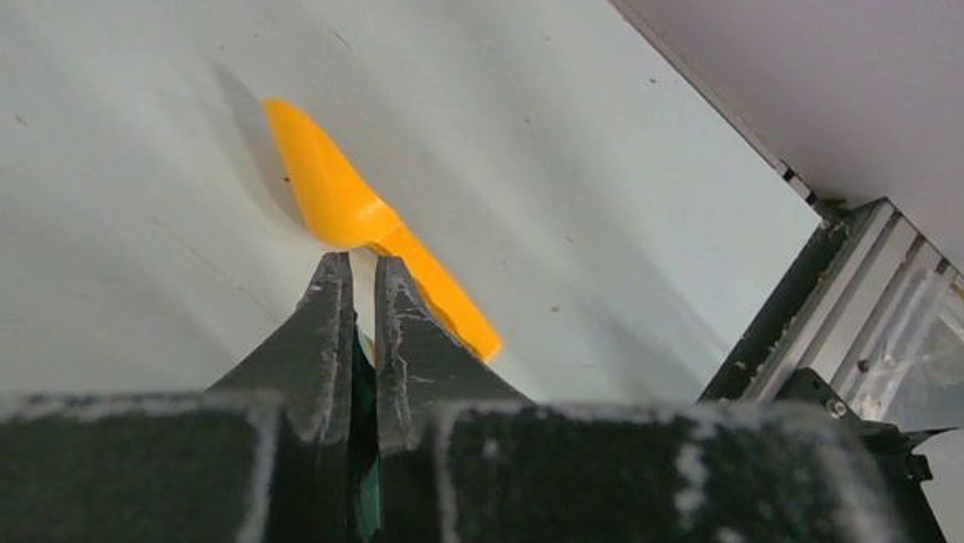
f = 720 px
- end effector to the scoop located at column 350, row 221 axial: 19.8 cm
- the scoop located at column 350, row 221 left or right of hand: left
